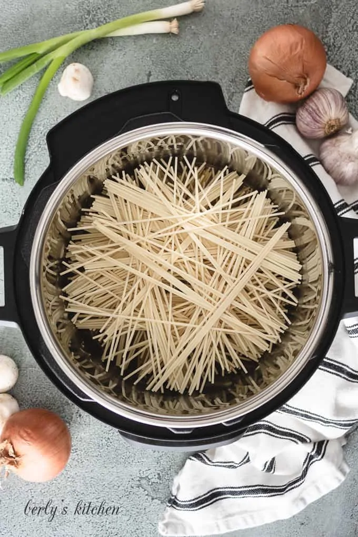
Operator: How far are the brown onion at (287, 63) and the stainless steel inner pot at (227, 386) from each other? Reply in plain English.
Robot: The brown onion at (287, 63) and the stainless steel inner pot at (227, 386) are 297mm apart.
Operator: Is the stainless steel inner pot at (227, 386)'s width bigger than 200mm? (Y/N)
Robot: Y
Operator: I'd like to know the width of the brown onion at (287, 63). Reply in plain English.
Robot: Measured across, the brown onion at (287, 63) comes to 76mm.
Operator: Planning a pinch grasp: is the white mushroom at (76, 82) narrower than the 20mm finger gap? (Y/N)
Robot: N
